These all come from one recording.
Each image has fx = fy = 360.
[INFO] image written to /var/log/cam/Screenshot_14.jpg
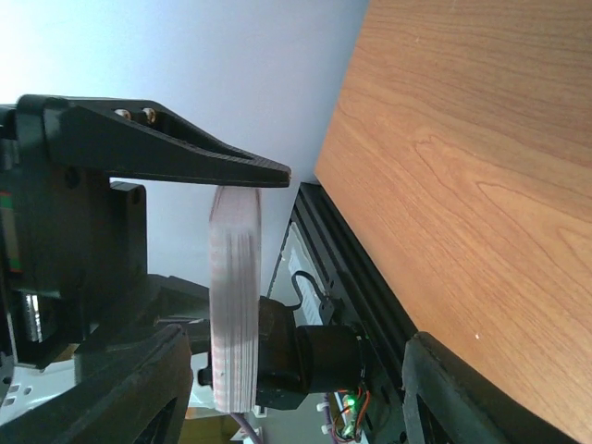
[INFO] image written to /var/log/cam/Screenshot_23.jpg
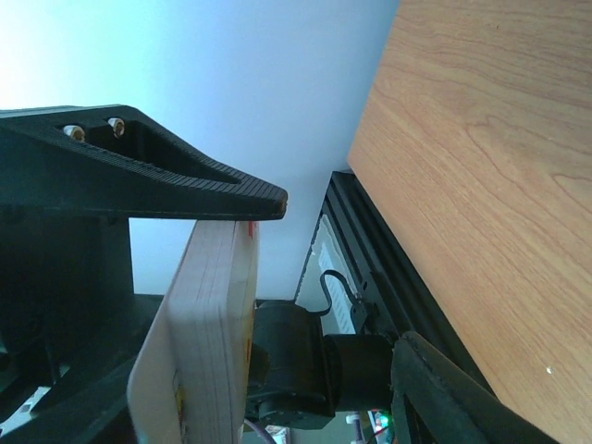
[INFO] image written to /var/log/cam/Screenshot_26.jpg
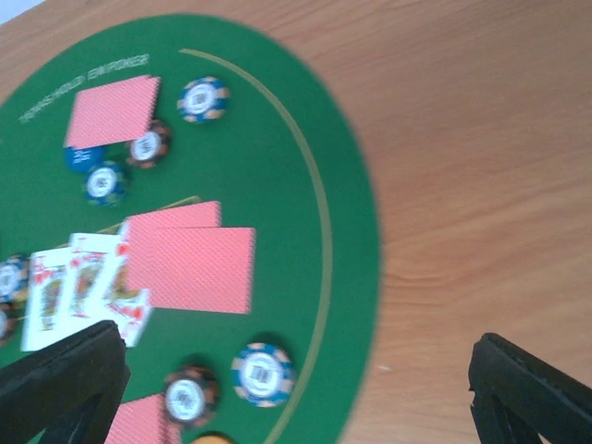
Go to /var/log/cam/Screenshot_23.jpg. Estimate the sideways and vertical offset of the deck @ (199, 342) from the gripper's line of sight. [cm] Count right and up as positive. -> [-2.0, 2.0]
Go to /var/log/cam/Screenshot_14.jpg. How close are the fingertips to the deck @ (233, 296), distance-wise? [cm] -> 2.3
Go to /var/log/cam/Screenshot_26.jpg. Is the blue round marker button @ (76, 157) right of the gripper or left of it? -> left
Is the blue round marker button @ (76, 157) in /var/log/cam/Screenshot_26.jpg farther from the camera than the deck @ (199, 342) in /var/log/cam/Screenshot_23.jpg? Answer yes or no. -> Yes
